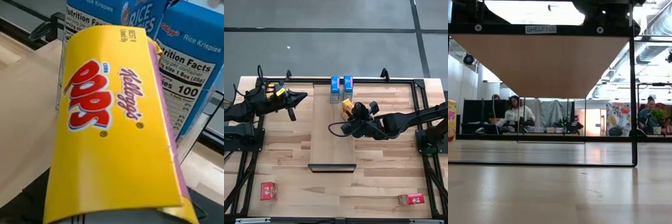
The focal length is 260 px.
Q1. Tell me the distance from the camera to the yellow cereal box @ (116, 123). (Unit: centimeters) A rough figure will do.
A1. 7 centimeters

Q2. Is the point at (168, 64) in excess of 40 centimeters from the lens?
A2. No

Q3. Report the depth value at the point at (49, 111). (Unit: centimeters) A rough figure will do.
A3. 24 centimeters

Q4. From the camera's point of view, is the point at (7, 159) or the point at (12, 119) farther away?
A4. The point at (12, 119)

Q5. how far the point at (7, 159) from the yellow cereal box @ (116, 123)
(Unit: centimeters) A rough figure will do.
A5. 16 centimeters

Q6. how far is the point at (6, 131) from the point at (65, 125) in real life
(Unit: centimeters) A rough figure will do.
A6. 16 centimeters

